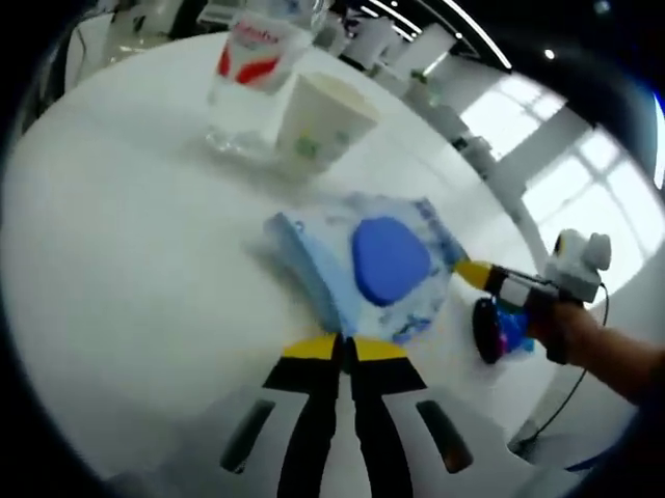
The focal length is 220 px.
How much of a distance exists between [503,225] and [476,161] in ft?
5.094

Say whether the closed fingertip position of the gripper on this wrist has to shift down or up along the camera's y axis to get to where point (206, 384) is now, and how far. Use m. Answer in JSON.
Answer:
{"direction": "down", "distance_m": 0.021}

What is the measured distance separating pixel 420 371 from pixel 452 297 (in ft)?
0.387

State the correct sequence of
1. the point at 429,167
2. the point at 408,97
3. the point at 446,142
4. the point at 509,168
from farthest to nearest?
the point at 408,97, the point at 509,168, the point at 446,142, the point at 429,167

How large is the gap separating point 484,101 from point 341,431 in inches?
194.73

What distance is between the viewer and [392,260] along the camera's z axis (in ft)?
0.596

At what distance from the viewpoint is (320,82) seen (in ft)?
0.414

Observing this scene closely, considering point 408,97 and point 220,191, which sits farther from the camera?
point 408,97

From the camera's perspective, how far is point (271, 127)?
20.6cm

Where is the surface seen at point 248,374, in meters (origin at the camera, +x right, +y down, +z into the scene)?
(-0.050, 0.070, 0.095)

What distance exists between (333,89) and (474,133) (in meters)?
4.272

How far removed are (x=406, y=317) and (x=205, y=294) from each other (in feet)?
0.481

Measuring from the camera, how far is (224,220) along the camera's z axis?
0.131 metres

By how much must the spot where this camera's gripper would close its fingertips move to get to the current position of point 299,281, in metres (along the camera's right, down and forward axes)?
(-0.025, -0.025, 0.017)

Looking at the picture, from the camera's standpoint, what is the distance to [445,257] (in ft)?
0.793

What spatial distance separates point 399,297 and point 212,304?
13.3cm

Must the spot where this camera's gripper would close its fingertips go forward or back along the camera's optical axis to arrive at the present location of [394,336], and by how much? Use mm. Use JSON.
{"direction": "forward", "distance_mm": 24}

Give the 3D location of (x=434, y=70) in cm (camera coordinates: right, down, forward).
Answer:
(248.7, -463.2, 415.5)

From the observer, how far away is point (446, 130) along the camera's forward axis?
1.232m

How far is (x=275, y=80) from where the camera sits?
0.365 feet

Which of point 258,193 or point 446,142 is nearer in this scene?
point 258,193

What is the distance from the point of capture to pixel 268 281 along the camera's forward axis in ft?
0.425

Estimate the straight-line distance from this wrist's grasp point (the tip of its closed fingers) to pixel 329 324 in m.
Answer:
0.007

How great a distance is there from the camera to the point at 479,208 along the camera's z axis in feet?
1.952

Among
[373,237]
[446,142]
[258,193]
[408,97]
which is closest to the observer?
[258,193]

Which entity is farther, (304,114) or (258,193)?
(258,193)

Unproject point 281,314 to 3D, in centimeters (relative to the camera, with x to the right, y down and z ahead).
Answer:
(-3.6, 4.3, 12.3)
